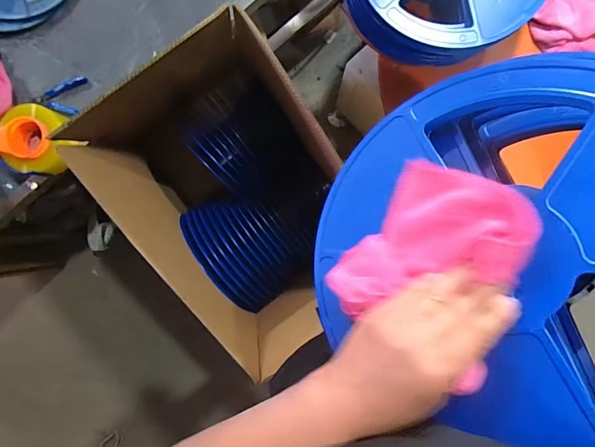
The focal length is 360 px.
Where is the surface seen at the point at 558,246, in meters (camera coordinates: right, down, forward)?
(0.192, 0.017, 0.263)

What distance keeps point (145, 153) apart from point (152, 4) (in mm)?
335

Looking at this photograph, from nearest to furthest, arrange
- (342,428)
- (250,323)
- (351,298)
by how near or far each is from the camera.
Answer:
(342,428), (351,298), (250,323)

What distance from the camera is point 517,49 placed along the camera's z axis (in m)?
0.701

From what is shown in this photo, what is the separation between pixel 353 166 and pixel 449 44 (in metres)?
0.350

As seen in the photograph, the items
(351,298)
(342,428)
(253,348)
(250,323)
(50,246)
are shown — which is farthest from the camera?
(50,246)

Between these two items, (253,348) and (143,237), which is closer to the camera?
(143,237)

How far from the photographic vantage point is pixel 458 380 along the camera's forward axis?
0.243m

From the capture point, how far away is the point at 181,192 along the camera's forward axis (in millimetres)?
1029

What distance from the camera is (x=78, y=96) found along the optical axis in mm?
741

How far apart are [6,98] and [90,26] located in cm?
21.3

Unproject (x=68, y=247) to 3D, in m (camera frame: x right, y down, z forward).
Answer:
(-0.703, 0.076, 1.137)

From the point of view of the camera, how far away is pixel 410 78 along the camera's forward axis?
0.699 metres

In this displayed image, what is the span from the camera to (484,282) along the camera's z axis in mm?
270

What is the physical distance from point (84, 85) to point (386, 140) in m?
0.681

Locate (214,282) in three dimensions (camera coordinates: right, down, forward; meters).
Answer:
(-0.192, 0.137, 0.845)

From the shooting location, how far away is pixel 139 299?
142.6cm

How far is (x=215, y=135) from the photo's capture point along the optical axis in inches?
31.15

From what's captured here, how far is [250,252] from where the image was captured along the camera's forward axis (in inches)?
34.17

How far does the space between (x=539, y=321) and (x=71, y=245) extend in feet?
4.013

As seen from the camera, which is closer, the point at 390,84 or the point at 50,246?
the point at 390,84

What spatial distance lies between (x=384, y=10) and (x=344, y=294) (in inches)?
18.97

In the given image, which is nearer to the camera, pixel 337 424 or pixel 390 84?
pixel 337 424
